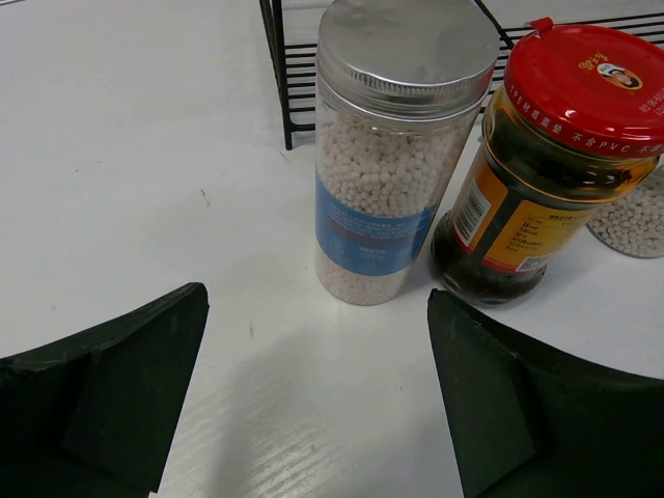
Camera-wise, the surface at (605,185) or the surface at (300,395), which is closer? The surface at (605,185)
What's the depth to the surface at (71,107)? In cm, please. 31.7cm
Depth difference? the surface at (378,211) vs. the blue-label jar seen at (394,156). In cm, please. 2.6cm
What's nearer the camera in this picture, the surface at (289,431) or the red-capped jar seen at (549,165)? The red-capped jar seen at (549,165)
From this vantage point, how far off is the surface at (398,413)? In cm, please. 20.5cm
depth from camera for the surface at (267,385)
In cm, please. 21.0cm
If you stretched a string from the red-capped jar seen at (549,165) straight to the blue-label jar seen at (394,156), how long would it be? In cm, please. 5.9cm
